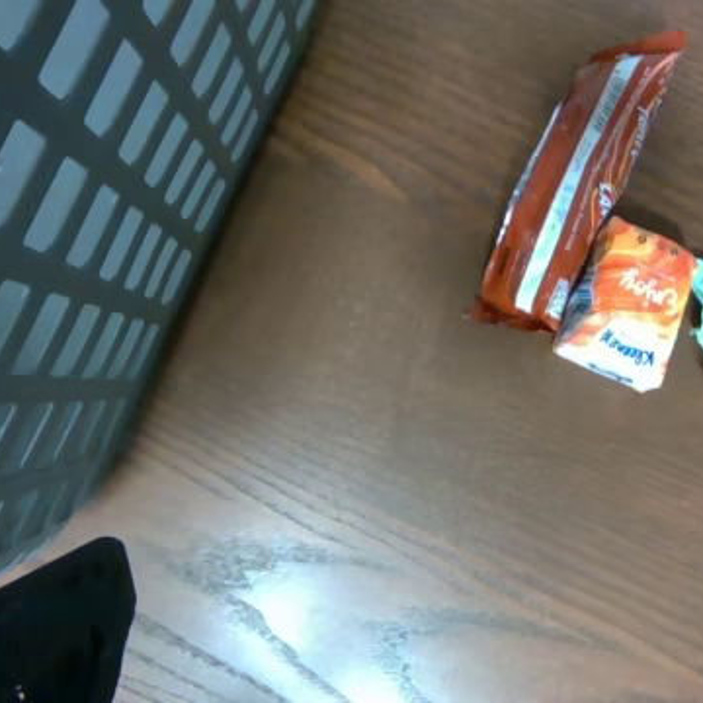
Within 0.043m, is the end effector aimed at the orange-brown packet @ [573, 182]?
No.
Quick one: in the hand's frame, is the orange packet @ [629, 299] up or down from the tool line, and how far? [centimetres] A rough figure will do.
Go 4cm down.
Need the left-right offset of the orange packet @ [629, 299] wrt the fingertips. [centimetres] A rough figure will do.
It comes to 10cm right.
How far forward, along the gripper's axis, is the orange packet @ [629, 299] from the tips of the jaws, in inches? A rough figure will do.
About 8in along the axis.
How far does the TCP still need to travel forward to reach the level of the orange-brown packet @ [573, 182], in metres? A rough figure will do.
Roughly 0.25m ahead of the tips.
